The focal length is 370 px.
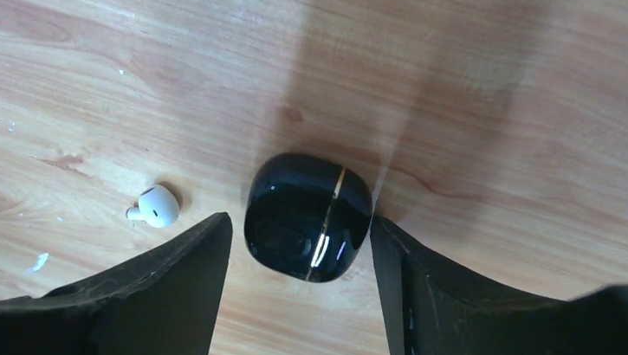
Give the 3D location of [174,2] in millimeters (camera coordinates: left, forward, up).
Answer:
(43, 115, 54)

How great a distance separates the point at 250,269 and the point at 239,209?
1.55 inches

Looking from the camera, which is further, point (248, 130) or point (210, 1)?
point (248, 130)

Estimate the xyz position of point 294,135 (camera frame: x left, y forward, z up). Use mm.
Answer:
(7, 134, 15)

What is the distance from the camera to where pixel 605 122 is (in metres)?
0.109

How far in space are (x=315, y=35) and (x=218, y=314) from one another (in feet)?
0.303

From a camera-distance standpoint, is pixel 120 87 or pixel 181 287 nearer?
pixel 181 287

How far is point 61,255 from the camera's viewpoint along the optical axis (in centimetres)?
21.5

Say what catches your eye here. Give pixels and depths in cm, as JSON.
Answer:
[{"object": "closed glossy black charging case", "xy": [308, 216], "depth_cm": 12.6}]

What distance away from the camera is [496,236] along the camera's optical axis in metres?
0.141

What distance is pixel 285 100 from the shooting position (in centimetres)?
12.7

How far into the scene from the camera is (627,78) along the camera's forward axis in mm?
100

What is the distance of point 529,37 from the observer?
0.100 metres

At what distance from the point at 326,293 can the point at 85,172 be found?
0.126 metres

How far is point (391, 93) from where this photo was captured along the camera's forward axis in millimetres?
117

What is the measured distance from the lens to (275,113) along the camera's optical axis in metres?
0.131

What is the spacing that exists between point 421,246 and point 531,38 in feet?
0.210

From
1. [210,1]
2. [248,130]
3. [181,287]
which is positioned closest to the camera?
[181,287]
